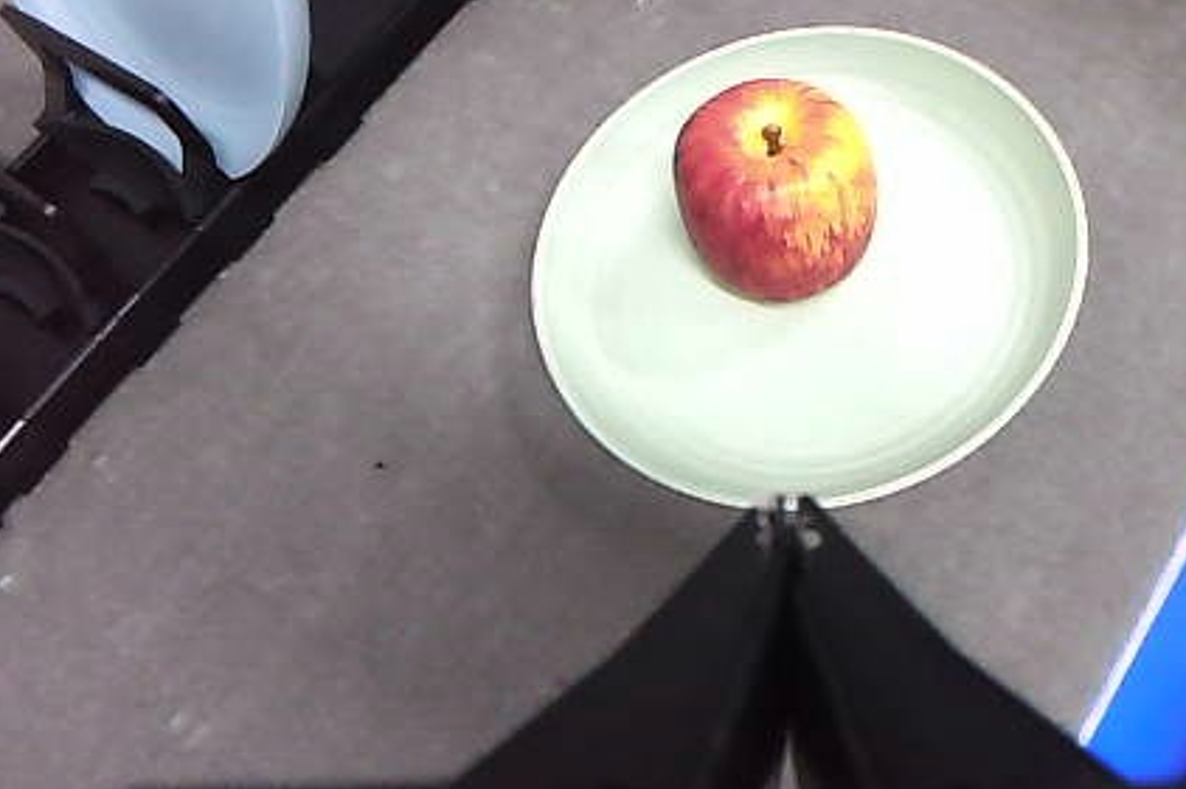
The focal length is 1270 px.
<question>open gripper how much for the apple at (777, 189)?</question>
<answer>7.1 centimetres</answer>
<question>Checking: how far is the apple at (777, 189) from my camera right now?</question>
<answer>42.6 centimetres</answer>
